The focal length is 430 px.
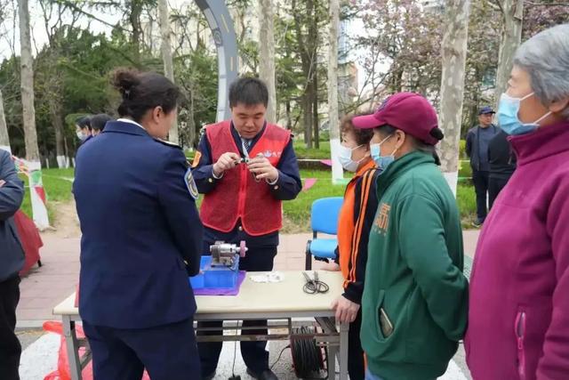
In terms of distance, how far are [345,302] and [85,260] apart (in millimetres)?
1156

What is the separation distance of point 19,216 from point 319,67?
65.2ft

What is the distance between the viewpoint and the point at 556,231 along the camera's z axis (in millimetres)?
1021

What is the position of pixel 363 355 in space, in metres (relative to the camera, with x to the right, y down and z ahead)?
(0.43, 0.91, 2.35)

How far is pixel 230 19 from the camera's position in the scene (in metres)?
6.41

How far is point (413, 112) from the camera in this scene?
1.57 meters

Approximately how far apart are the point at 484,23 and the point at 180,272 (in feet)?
54.0

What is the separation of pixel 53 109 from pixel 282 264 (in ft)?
66.7

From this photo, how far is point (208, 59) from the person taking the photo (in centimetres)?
2300

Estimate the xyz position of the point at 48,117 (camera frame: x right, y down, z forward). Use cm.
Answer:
(-1311, -400, 2367)

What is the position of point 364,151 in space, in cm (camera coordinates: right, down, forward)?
(41, -20, 218)

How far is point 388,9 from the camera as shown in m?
16.8

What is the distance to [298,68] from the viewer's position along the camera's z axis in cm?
2266

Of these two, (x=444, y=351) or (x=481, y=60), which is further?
(x=481, y=60)

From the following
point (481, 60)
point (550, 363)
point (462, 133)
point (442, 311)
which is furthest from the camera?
point (462, 133)

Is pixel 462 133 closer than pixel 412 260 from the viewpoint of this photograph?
No

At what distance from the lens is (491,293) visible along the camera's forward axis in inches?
47.6

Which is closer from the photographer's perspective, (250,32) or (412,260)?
(412,260)

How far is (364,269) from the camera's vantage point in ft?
6.44

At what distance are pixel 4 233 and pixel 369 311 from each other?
198 centimetres

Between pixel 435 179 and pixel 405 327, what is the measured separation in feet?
1.71

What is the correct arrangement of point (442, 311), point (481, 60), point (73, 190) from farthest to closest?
point (481, 60) > point (73, 190) > point (442, 311)

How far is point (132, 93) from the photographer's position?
1.72 m
